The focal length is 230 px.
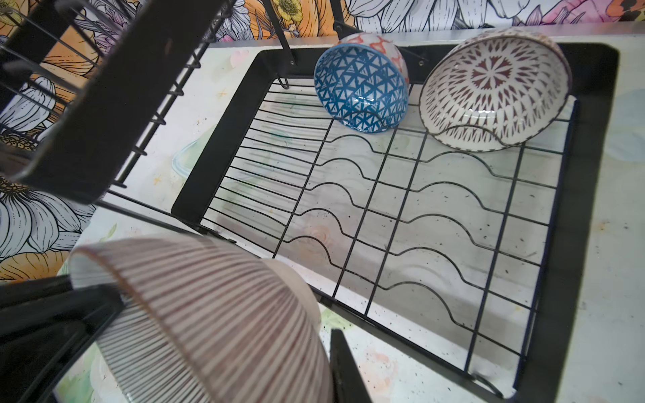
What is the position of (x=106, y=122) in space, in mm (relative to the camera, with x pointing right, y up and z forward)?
(-68, 28, 74)

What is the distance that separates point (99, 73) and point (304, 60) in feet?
1.071

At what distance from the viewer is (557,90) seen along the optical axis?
0.188 m

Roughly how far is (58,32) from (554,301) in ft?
1.426

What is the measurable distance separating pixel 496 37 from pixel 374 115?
0.455 feet

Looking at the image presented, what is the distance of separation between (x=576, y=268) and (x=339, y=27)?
0.300m

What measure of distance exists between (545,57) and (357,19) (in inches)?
12.21

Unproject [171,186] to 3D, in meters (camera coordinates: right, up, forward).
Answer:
(-0.286, 0.051, 0.445)

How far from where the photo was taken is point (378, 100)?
0.992 feet

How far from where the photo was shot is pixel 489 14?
318 mm

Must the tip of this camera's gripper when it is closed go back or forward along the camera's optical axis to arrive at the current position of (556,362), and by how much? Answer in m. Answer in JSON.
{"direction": "forward", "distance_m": 0.048}

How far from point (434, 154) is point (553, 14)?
0.805 feet

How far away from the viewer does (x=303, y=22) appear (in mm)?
450

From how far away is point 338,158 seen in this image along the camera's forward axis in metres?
0.298

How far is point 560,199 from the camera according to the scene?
0.195 m

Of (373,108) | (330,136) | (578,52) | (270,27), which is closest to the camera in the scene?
(578,52)

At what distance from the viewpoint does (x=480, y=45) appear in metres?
0.211

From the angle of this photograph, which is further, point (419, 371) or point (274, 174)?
point (274, 174)

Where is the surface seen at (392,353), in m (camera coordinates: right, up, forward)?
(0.078, -0.134, 0.231)

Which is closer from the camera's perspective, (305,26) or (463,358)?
(463,358)

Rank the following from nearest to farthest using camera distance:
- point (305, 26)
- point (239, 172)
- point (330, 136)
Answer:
point (330, 136) → point (239, 172) → point (305, 26)

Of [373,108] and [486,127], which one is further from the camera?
[373,108]

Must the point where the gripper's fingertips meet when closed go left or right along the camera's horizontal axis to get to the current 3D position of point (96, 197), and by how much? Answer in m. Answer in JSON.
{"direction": "left", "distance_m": 0.073}

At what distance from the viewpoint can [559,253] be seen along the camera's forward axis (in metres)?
0.174

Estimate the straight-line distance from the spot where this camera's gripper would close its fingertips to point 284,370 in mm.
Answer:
41

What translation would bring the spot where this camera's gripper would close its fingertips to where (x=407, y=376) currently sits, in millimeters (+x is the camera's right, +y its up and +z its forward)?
(90, -98, 126)

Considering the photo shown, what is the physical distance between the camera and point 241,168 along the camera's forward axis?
37.2 cm
